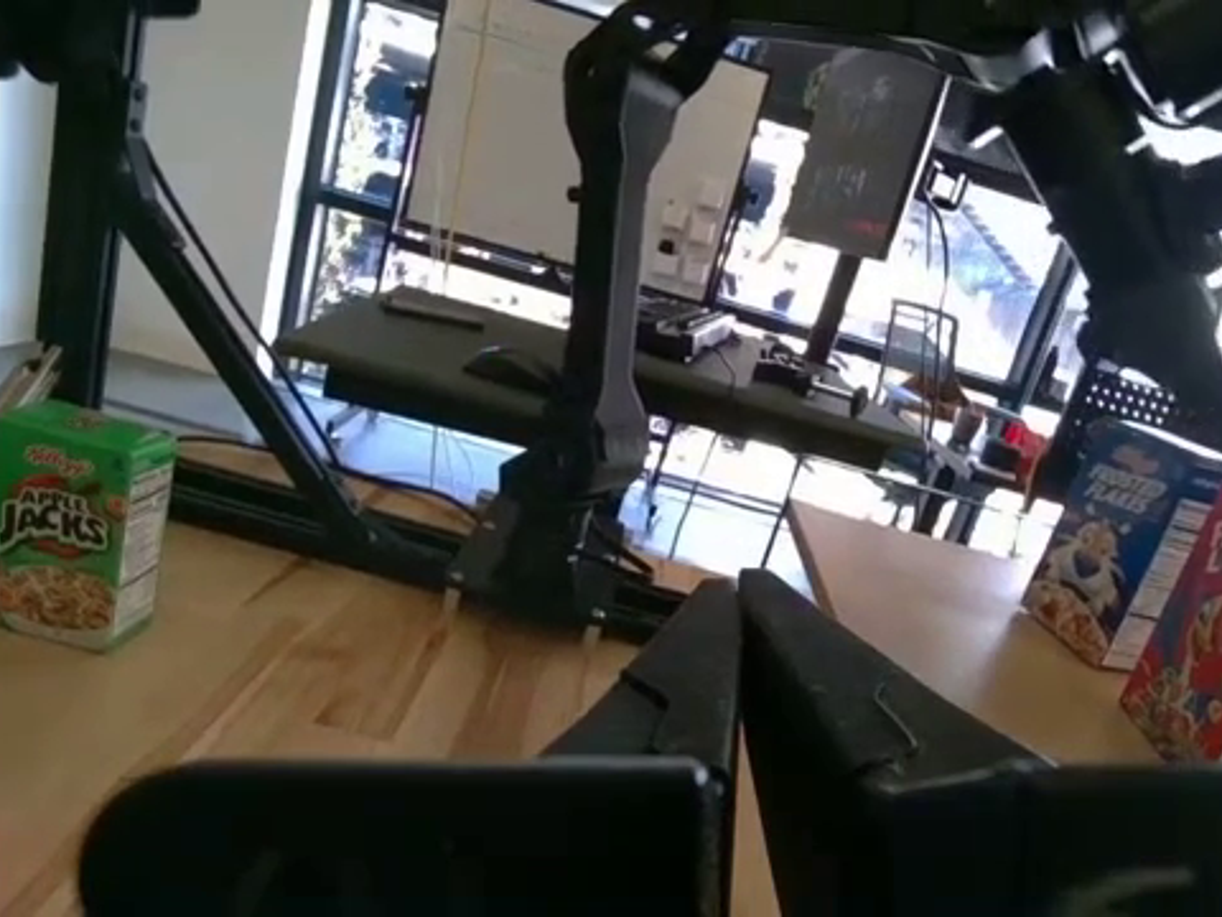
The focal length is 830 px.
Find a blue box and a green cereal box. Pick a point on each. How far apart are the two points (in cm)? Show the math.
Blue box: pixel (1149, 480), depth ≈ 41.7 cm
Green cereal box: pixel (80, 475), depth ≈ 42.6 cm
Difference in the image plane ≈ 55.0 cm
Depth difference = 42.6 - 41.7 = 0.9 cm
Total distance = sqrt(difference in the image plane^2 + depth difference^2) = sqrt(55.0^2 + 0.9^2) = 55.0 cm
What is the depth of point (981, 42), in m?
0.426
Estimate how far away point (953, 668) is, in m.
0.393
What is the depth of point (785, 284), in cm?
333.5
